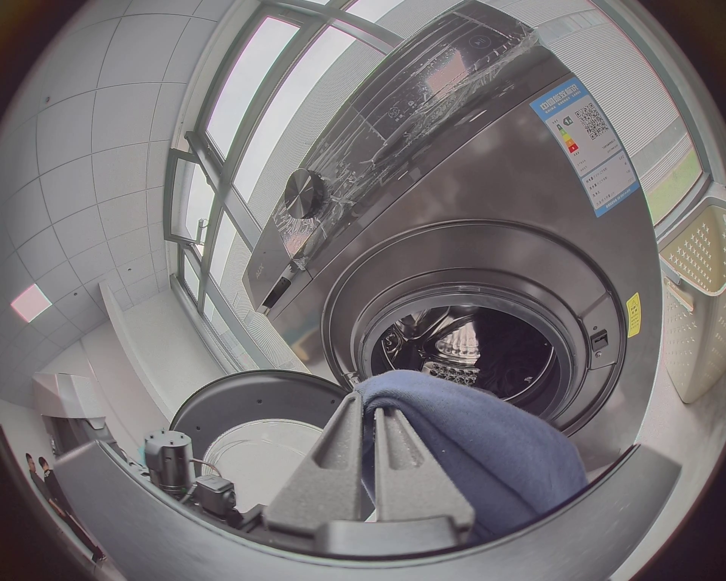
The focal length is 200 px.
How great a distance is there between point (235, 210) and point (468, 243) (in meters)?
1.702

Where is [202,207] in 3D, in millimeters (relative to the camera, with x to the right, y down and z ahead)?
(-1790, -907, 1680)

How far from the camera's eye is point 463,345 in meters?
0.523

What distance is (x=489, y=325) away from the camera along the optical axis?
458 millimetres

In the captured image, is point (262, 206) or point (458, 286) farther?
point (262, 206)

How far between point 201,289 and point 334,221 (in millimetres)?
3416

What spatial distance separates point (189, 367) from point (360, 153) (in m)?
3.925

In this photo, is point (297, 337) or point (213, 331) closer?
point (297, 337)

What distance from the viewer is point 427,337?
59.1cm

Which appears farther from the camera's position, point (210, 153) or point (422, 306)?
point (210, 153)

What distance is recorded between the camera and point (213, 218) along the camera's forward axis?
1.630 m

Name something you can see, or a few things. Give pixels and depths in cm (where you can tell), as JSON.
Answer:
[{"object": "garment", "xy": [469, 445]}, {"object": "drum", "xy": [469, 354], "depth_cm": 51.2}]

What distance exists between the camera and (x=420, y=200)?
0.167 m

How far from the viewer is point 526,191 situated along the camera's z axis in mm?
122

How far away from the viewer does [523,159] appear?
0.364 feet

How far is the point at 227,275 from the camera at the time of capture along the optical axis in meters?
1.990

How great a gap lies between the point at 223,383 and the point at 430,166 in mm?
417

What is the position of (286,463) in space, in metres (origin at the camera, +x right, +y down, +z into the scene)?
(-0.124, 0.277, 0.235)
